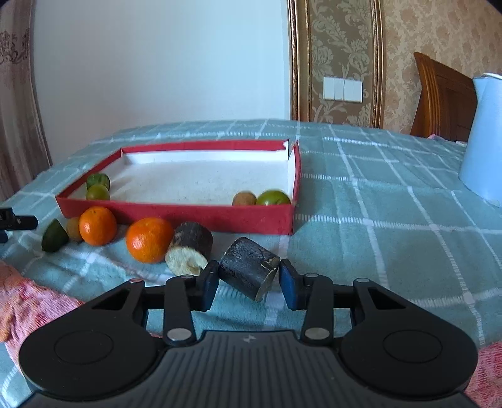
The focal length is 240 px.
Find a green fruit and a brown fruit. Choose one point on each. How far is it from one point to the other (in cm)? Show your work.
Green fruit: pixel (273, 198), depth ~ 22.4 cm
Brown fruit: pixel (244, 198), depth ~ 23.7 cm
Difference in the image plane ~ 2.8 cm
Depth difference = 23.7 - 22.4 = 1.3 cm
Distance = sqrt(difference in the image plane**2 + depth difference**2) = sqrt(2.8**2 + 1.3**2) = 3.1 cm
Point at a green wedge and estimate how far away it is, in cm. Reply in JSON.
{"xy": [54, 236], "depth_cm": 20.0}
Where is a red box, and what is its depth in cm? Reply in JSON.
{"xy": [176, 217], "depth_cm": 22.0}
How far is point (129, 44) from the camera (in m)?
0.700
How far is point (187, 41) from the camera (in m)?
0.732
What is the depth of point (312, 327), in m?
0.059
